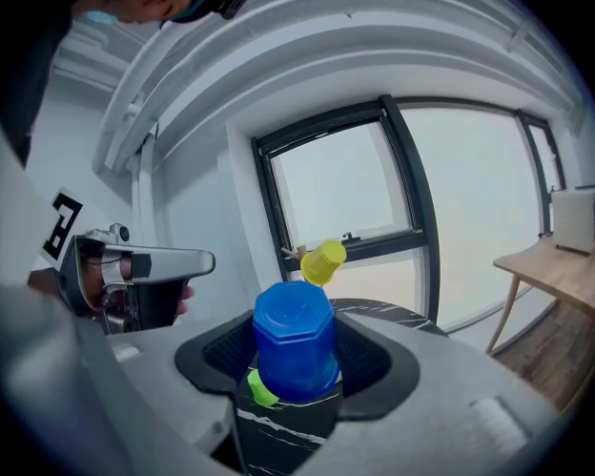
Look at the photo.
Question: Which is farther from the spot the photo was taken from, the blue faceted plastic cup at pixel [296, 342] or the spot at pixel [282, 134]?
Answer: spot at pixel [282, 134]

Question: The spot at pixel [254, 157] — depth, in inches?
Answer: 34.3

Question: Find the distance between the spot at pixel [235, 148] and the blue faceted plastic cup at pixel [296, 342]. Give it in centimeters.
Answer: 90.6

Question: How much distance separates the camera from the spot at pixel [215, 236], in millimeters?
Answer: 723

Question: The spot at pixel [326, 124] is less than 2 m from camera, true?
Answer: Yes

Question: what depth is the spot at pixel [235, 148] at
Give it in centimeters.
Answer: 69.2

